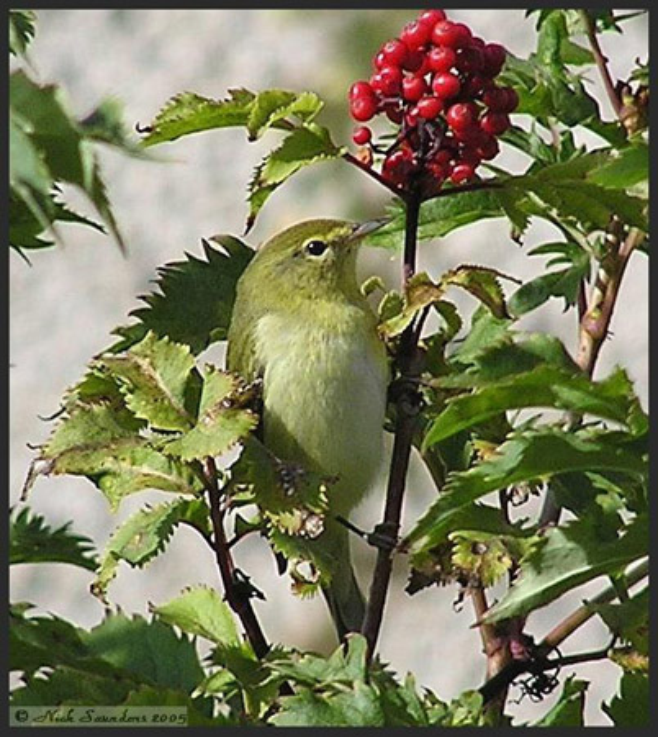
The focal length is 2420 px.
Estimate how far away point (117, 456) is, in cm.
56.3
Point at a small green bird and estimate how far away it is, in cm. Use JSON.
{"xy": [316, 374], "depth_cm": 75.8}
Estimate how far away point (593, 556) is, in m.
0.53
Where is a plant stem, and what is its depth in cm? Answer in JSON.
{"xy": [398, 444], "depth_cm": 58.2}
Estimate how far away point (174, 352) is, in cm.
57.7
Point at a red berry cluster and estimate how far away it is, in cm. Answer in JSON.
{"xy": [434, 103], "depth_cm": 58.7}
